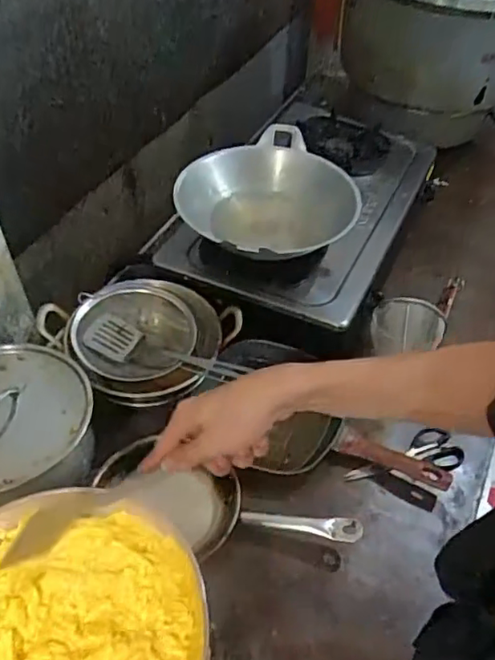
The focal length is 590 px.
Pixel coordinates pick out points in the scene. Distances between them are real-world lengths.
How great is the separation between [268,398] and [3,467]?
459mm

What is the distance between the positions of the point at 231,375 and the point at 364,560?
13.08 inches

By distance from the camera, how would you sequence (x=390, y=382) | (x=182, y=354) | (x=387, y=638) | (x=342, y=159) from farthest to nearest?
(x=342, y=159), (x=182, y=354), (x=387, y=638), (x=390, y=382)

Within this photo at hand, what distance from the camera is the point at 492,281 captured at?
1277 millimetres

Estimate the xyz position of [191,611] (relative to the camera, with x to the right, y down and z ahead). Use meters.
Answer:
(-0.059, 0.295, 0.607)

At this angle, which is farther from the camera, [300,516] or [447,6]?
[447,6]

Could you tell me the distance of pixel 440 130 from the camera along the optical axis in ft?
4.693

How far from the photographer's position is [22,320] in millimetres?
986

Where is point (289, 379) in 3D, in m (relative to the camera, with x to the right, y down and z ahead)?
(0.034, 0.041, 0.477)

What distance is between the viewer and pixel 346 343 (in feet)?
3.419

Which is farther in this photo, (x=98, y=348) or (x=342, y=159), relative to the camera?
(x=342, y=159)

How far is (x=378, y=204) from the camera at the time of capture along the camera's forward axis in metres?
1.206

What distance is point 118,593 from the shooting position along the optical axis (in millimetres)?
621

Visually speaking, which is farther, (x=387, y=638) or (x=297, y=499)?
(x=297, y=499)

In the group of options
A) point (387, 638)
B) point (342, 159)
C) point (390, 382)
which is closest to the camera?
point (390, 382)

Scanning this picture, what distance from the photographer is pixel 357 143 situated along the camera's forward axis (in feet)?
4.633

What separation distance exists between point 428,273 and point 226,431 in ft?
2.888

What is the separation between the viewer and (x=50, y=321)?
3.047 feet

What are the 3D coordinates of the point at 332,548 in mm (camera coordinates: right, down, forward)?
(120, 309, 815)

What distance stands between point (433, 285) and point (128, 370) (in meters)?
0.682

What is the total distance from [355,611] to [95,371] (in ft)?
1.677

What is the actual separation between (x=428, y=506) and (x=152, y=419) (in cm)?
44.2

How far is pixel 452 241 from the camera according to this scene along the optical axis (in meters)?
1.270
